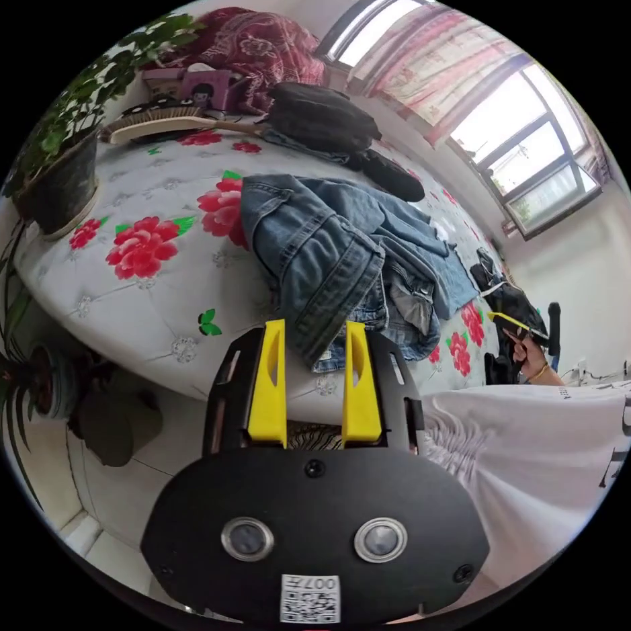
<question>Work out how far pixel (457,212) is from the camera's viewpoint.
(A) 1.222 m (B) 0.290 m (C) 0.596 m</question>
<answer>A</answer>
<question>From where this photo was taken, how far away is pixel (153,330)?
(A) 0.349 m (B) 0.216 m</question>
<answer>B</answer>
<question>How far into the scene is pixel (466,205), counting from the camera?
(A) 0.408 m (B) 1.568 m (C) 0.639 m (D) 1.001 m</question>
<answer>B</answer>
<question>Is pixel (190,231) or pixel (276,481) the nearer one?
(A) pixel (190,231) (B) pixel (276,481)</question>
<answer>B</answer>
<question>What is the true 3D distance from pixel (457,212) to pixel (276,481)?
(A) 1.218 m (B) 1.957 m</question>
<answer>B</answer>
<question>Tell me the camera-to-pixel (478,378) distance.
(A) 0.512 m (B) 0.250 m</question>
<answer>A</answer>
